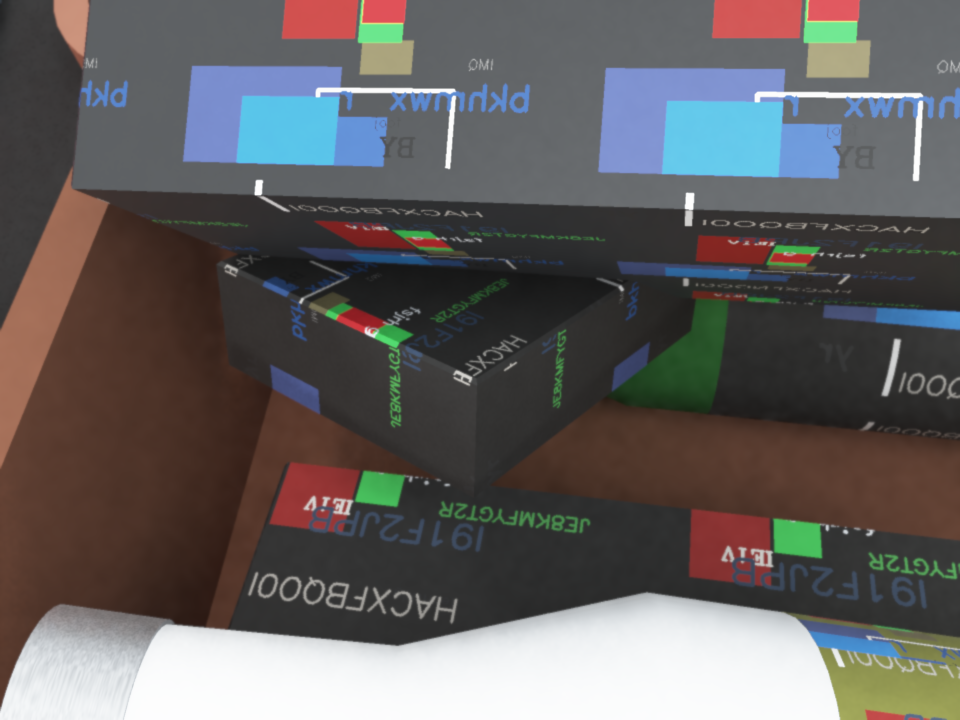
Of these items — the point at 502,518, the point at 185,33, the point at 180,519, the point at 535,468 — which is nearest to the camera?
the point at 185,33

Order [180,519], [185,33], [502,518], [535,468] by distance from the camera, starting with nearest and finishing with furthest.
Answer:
[185,33], [502,518], [180,519], [535,468]

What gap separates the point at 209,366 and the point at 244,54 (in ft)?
0.42

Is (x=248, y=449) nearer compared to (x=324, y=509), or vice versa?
(x=324, y=509)

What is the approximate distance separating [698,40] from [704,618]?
0.09m

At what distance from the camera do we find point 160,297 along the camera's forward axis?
234 millimetres

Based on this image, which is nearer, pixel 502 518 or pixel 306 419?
pixel 502 518

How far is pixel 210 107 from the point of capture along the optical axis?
0.15 meters

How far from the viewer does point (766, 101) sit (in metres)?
0.14

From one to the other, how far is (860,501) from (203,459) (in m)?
0.19

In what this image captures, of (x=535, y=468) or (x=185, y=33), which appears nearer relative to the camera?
(x=185, y=33)

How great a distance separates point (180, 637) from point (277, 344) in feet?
0.24

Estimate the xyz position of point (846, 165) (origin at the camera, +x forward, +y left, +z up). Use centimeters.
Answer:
(13.3, -4.9, 2.6)

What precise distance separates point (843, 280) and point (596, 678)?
0.09 m

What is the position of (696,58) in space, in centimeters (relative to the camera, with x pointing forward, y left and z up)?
(13.8, -3.0, 4.2)

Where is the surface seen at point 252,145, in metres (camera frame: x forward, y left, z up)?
(0.150, 0.035, 0.033)

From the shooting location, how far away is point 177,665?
0.480 ft

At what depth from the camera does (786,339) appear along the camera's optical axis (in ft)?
0.83

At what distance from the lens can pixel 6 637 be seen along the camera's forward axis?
0.19m

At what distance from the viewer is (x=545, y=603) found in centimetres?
21.4

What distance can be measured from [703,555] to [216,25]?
0.482ft

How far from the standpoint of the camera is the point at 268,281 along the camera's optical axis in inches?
8.03

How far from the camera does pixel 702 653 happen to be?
5.60 inches
